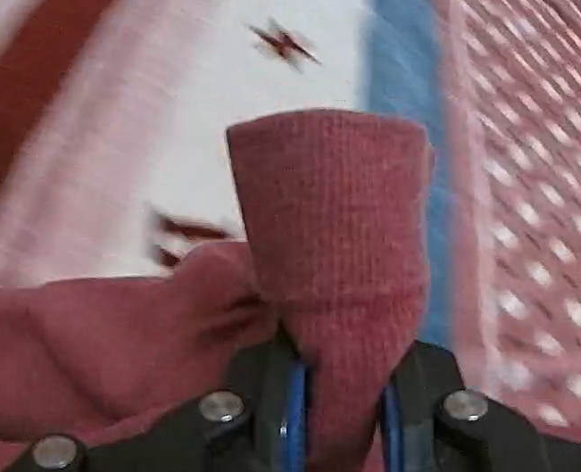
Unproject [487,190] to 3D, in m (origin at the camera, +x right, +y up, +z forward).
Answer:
(0.159, 0.035, 0.422)

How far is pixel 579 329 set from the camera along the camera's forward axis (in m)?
0.373

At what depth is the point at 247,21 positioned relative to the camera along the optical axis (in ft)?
1.434

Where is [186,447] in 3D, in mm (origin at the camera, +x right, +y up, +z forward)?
(-15, -30, 73)

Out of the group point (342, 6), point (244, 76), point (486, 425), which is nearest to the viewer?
point (486, 425)

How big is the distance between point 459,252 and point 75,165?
26.9 cm

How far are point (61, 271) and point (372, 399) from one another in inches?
9.65

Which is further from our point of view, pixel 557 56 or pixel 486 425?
pixel 557 56

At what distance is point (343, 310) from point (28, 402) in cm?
12.0

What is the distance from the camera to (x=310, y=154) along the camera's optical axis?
91 millimetres

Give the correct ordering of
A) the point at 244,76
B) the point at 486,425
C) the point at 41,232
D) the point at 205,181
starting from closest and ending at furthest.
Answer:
the point at 486,425 < the point at 41,232 < the point at 205,181 < the point at 244,76

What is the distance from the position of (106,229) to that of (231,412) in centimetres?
25.5

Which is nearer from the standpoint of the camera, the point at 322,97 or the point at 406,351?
the point at 406,351

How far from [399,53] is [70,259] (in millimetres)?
339

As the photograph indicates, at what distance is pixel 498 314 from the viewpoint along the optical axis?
1.192 ft

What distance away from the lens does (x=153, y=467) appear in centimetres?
6.9

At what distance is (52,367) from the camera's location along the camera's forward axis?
153 millimetres

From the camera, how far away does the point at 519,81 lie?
0.516 meters

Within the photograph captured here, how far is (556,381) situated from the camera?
345 millimetres

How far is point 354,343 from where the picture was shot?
0.305 ft

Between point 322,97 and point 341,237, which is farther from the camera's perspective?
point 322,97

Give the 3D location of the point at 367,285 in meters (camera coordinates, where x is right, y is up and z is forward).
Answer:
(0.013, -0.009, 0.093)

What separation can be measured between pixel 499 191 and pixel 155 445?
16.05 inches
